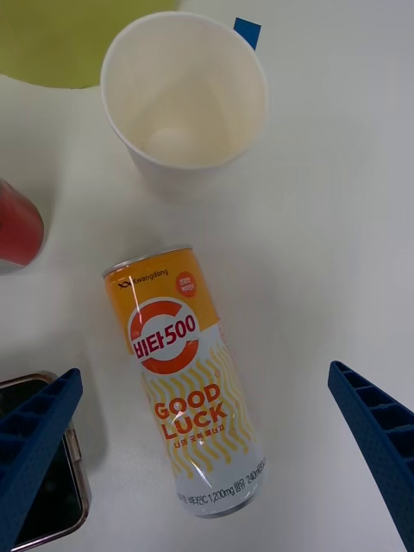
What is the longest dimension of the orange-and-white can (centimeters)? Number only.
12.8
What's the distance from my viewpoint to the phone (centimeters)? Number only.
16.4
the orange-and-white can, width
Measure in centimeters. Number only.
4.6
